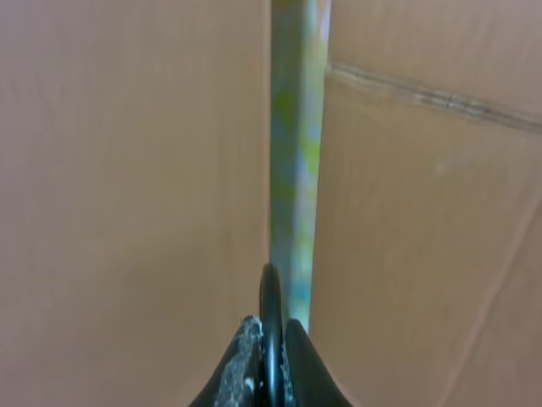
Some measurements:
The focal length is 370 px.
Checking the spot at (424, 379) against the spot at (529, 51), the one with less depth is the spot at (529, 51).
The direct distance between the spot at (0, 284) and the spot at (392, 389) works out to 0.445 m.
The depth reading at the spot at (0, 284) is 0.281 m.
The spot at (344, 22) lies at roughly 0.324 m from the camera.
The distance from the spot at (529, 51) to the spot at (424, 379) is 0.351 m.
